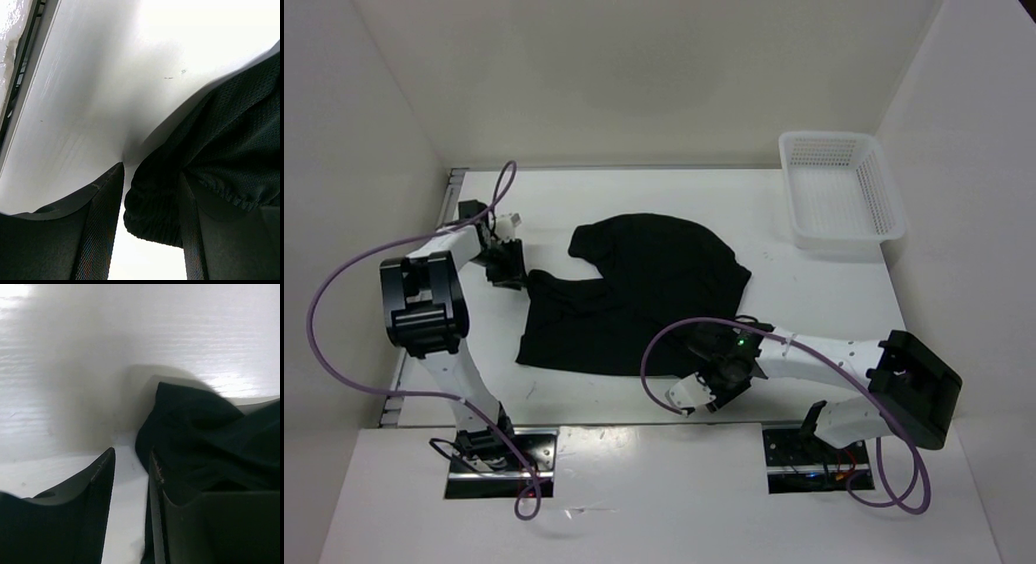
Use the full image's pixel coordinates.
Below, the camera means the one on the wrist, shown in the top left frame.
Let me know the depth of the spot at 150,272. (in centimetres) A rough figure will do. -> Roughly 28 centimetres.
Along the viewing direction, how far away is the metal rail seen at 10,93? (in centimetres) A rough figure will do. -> 11 centimetres or so.
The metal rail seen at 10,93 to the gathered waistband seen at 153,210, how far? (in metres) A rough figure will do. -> I get 0.11 metres.
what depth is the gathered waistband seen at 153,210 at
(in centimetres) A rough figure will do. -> The camera is 15 centimetres from the gathered waistband seen at 153,210.
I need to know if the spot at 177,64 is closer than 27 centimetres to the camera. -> yes
